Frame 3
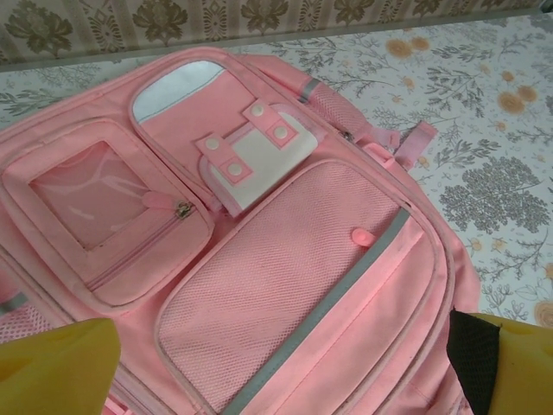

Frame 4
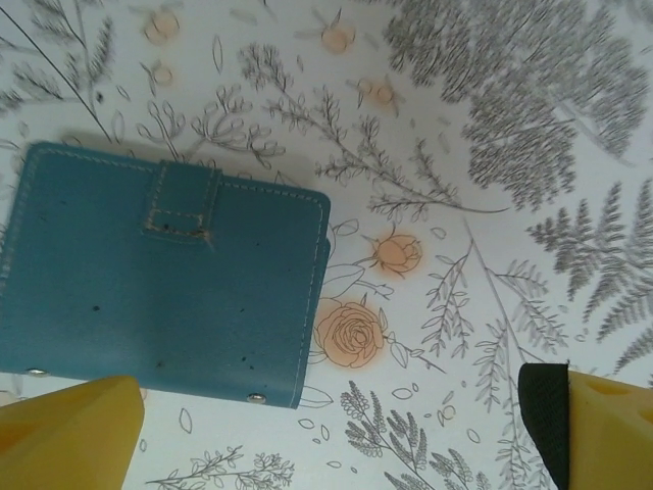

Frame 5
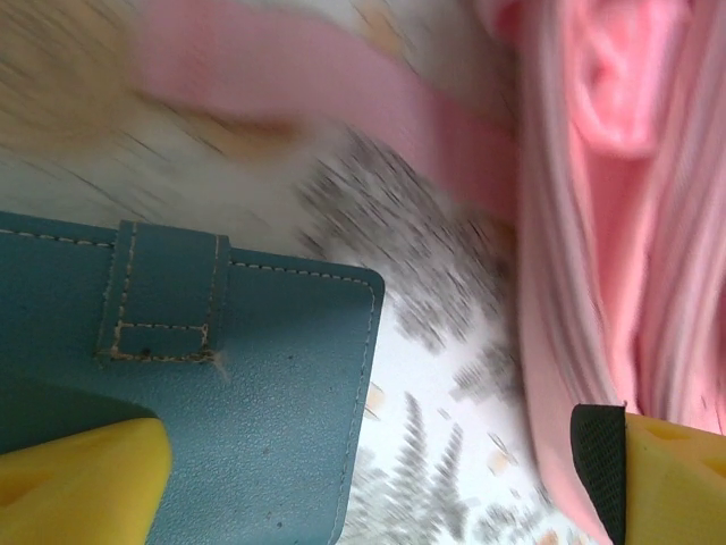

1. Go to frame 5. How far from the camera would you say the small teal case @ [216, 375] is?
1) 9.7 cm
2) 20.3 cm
1
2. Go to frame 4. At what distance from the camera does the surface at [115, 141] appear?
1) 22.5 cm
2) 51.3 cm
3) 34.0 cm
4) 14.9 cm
4
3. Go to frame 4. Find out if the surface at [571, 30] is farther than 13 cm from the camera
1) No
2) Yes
2
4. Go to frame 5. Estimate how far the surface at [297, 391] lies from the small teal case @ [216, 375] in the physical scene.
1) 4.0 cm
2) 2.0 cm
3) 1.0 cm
2
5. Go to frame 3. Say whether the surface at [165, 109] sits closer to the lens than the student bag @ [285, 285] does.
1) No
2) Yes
1
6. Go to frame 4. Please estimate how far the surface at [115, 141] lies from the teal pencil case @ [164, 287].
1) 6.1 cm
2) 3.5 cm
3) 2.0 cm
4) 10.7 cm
1
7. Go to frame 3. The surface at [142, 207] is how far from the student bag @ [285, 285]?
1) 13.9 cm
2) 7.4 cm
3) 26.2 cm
1
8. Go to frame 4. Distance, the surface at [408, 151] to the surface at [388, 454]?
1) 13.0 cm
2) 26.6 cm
1
